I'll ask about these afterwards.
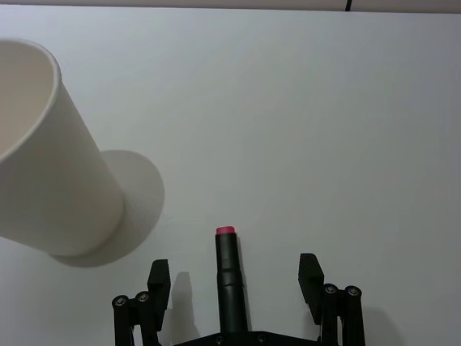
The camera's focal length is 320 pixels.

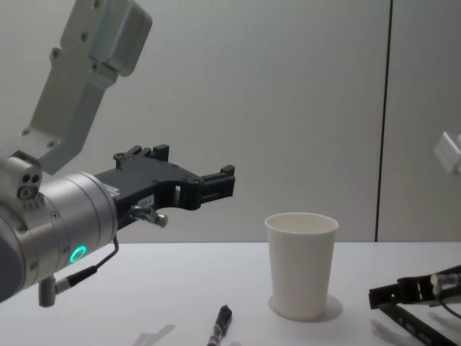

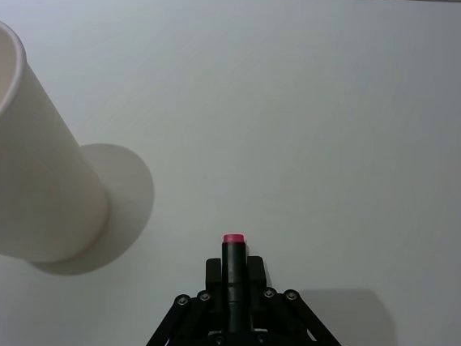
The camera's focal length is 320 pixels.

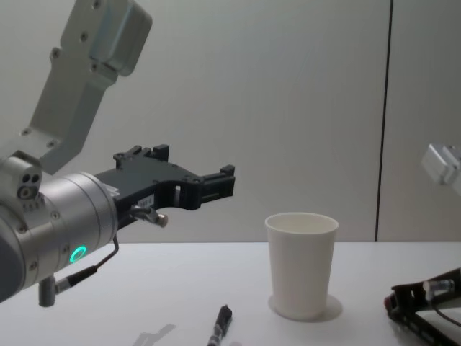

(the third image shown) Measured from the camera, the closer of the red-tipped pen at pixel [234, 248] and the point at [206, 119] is the red-tipped pen at pixel [234, 248].
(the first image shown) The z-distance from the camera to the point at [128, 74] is 12 inches.
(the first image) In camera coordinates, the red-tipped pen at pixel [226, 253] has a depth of 8 inches.
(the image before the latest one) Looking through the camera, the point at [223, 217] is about 8 inches away.
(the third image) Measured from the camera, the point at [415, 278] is 7 inches away.
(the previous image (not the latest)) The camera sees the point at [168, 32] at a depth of 11 inches.
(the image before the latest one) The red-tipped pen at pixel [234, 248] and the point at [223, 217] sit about 2 inches from each other.
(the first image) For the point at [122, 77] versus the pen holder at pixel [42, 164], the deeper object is the point at [122, 77].
